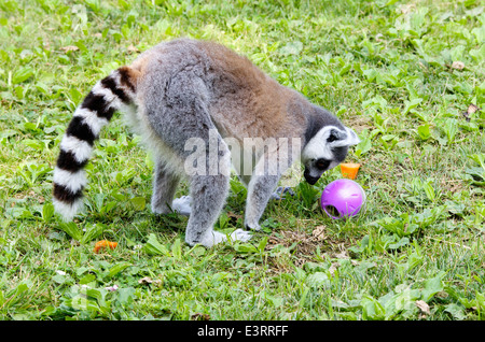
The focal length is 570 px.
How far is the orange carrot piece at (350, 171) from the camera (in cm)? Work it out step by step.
Edge pixels: (340, 166), (360, 166)
Real size ≈ 18.4 cm
Apparent size = 360 − 340 = 20 px
Distance from the camera = focal length × real size ÷ apparent size = 570 × 18.4 ÷ 20 = 524.4 cm
